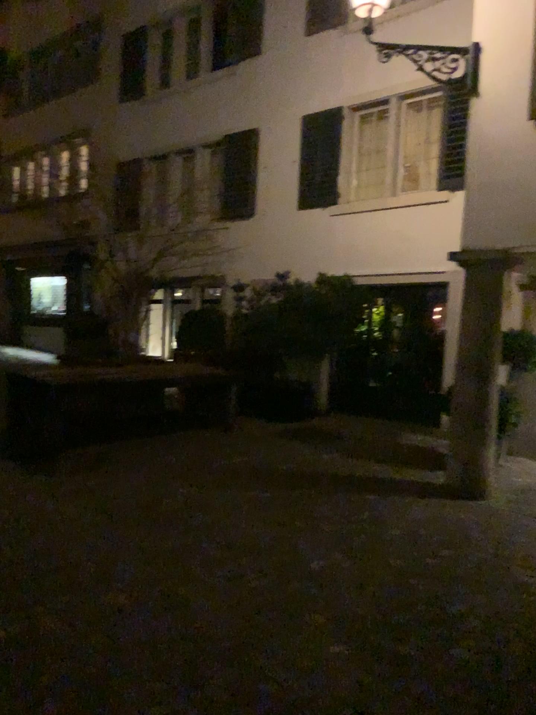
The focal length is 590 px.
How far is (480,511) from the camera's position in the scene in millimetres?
4980

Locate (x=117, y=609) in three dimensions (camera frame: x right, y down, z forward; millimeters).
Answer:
(-744, 1288, 2930)

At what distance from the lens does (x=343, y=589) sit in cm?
338

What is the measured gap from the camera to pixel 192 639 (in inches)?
107

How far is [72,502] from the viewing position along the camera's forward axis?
442 cm

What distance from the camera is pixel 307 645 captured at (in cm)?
278

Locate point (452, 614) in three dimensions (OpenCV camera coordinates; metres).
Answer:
(0.99, 1.41, 3.14)

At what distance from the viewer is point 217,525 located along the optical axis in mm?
4238

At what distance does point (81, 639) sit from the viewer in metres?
2.63

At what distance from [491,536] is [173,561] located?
93.3 inches

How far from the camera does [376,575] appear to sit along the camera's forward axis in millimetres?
3584

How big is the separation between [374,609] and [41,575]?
5.94 feet

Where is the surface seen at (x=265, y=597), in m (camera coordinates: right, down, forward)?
(-0.01, 1.35, 3.22)

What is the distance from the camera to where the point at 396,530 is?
4.36 m
